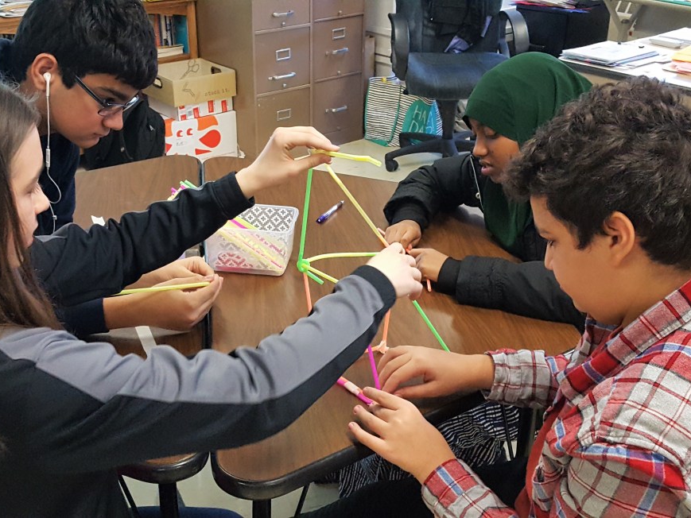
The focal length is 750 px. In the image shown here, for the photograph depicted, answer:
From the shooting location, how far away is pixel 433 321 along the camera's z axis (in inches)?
53.3

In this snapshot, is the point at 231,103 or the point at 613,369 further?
the point at 231,103

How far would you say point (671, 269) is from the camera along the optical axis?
97cm

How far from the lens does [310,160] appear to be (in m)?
1.40

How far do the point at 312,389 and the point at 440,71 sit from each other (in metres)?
3.09

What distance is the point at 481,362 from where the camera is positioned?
1197 millimetres

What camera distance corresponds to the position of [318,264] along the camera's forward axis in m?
1.52

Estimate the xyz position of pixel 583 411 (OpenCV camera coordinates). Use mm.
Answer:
(284, 184, 921)

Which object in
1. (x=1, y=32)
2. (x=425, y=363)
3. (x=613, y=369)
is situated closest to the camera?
(x=613, y=369)

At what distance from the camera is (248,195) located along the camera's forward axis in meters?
1.37

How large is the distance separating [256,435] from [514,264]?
70cm

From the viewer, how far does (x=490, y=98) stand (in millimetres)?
1680

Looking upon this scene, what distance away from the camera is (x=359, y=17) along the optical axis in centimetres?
438

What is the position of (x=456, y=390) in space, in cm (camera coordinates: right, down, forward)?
(17, 20, 117)

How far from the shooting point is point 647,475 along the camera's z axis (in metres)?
0.83

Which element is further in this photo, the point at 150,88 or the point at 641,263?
the point at 150,88

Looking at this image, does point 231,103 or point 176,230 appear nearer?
point 176,230

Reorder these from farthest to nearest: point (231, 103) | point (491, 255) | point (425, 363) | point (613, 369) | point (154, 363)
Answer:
point (231, 103) → point (491, 255) → point (425, 363) → point (613, 369) → point (154, 363)

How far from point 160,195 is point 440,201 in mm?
677

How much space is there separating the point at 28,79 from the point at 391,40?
2502mm

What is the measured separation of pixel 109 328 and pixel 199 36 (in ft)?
11.0

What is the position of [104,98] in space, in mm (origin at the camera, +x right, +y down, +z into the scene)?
(-512, -340, 1572)

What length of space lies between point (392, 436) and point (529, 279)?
458 millimetres
